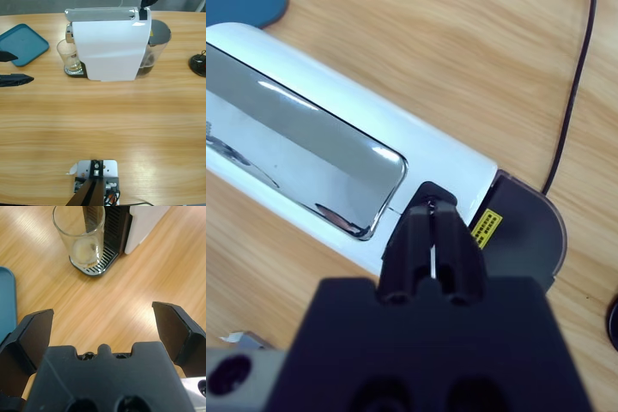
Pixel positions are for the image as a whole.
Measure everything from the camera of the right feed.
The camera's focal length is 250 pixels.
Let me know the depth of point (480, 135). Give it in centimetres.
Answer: 33.7 cm
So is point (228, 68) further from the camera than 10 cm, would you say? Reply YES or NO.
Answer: YES
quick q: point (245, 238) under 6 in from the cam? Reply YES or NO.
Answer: NO
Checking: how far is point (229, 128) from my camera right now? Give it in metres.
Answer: 0.146 m
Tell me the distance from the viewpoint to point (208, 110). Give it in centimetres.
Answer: 14.7 cm
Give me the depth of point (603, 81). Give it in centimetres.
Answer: 30.6 cm
